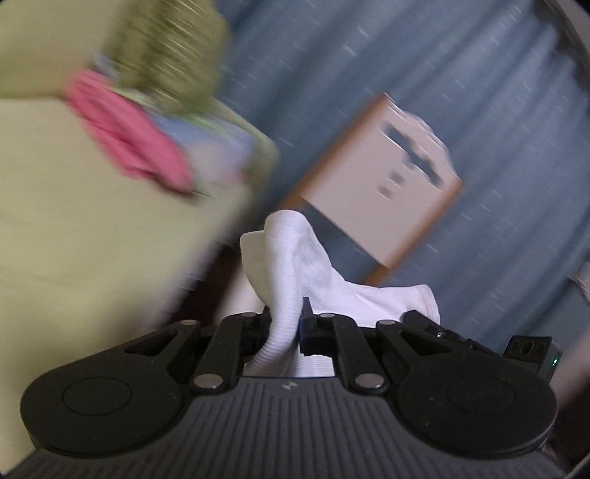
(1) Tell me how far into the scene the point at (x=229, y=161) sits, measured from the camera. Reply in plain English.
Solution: Relative to the camera, the point at (x=229, y=161) sits at a depth of 28.0 inches.
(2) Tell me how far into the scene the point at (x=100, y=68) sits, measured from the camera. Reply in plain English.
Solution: Relative to the camera, the point at (x=100, y=68) sits at a depth of 17.4 inches.
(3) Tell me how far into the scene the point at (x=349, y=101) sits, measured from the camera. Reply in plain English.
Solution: Relative to the camera, the point at (x=349, y=101) sits at a depth of 38.8 inches.
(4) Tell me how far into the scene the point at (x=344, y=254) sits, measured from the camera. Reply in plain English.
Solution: Relative to the camera, the point at (x=344, y=254) sits at a depth of 49.8 inches.
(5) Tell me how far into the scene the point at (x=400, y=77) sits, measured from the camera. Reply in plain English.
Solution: Relative to the camera, the point at (x=400, y=77) sits at a depth of 36.0 inches.
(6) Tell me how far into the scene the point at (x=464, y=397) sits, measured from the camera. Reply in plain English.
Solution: Relative to the camera, the point at (x=464, y=397) sits at a depth of 1.9 inches.
